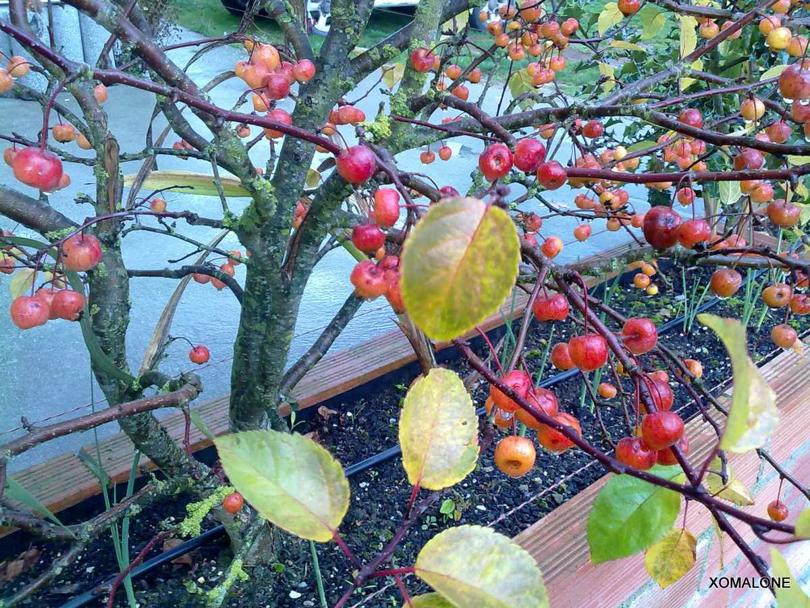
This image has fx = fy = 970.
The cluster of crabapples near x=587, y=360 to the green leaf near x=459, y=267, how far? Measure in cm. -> approx. 22.2cm
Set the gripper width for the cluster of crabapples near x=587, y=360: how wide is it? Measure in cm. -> approx. 13.3cm
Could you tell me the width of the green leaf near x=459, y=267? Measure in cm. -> approx. 4.6cm
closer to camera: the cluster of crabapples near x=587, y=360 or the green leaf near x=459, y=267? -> the green leaf
